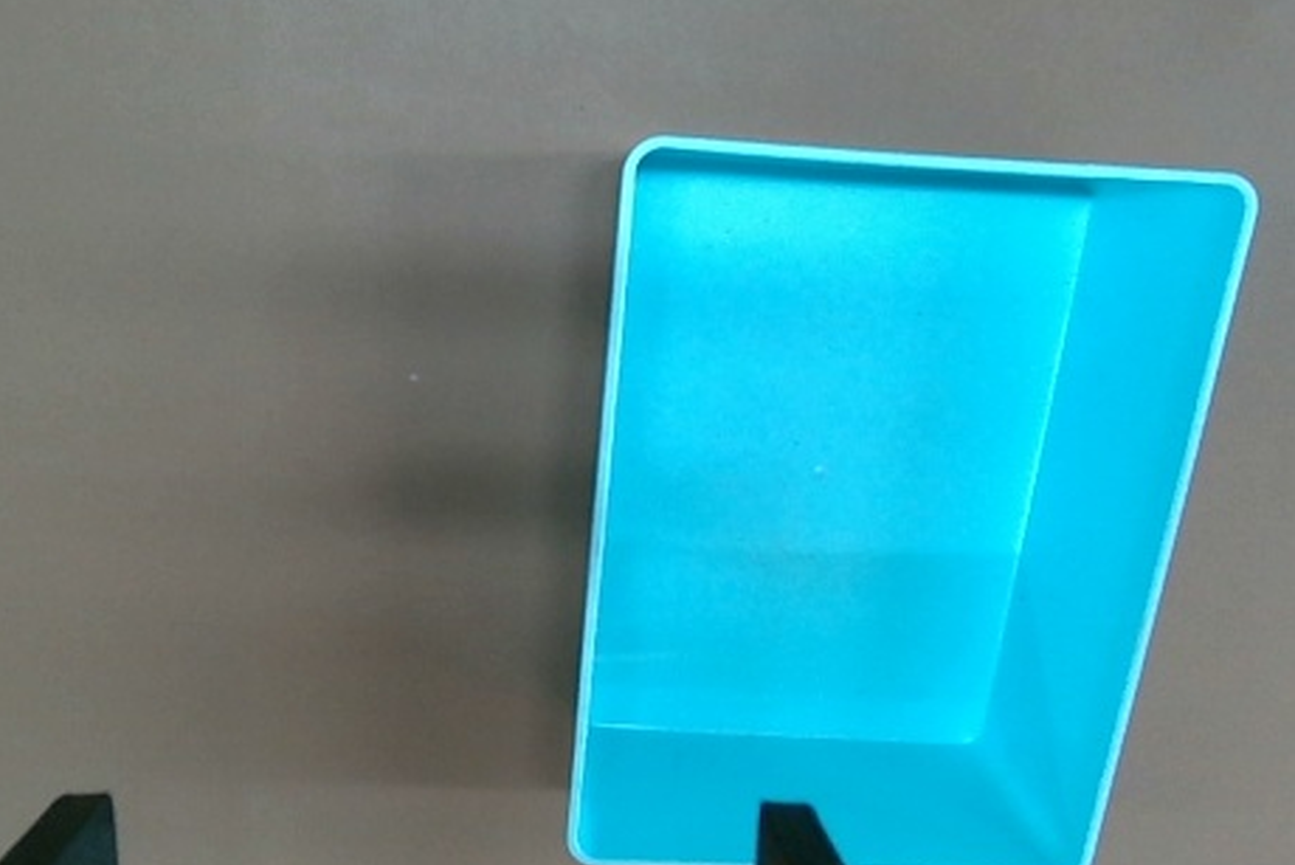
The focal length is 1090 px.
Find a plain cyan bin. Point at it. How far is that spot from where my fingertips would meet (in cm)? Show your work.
Where the fingertips would meet: pixel (447, 829), depth ≈ 16.4 cm
Plain cyan bin: pixel (910, 384), depth ≈ 53.0 cm
Ahead = object depth - fingertip depth = 53.0 - 16.4 = 36.6 cm
Right of the fingertips ≈ 20.2 cm
Down from the fingertips ≈ -8.3 cm
Total distance = √(ahead² + right² + down²) = √(36.6² + 20.2² + (-8.3)²) = 42.6 cm
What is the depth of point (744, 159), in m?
0.494
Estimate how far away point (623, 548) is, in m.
0.554
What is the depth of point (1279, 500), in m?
0.548
